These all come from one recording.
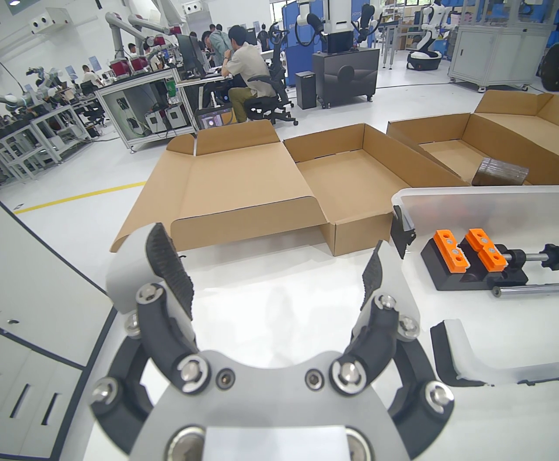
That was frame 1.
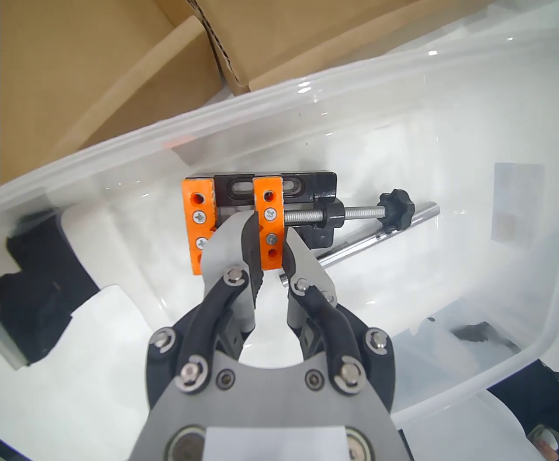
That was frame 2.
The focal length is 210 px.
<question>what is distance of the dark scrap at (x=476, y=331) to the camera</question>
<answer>Depth: 156 millimetres.</answer>
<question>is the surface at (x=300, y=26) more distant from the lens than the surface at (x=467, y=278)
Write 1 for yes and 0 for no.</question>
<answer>0</answer>
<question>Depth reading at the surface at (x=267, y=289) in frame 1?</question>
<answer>Looks like 292 millimetres.</answer>
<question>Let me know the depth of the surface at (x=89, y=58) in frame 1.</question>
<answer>The depth is 4374 millimetres.</answer>
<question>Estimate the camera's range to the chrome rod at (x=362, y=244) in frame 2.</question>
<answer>Looks like 178 millimetres.</answer>
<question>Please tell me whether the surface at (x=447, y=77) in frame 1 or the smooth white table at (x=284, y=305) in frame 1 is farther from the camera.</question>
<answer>The surface at (x=447, y=77) in frame 1 sits farther back.</answer>
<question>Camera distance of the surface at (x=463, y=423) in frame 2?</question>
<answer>Close to 306 millimetres.</answer>
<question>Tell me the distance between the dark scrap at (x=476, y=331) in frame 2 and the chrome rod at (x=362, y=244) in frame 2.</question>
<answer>I'd say 114 millimetres.</answer>
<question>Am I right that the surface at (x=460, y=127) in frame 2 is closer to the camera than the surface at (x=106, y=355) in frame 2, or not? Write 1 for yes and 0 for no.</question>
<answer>1</answer>
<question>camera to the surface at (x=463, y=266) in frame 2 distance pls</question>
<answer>Close to 203 millimetres.</answer>
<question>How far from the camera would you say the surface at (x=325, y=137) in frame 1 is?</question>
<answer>Looks like 506 millimetres.</answer>
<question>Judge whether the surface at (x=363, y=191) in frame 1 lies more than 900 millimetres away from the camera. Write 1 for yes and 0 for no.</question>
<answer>0</answer>
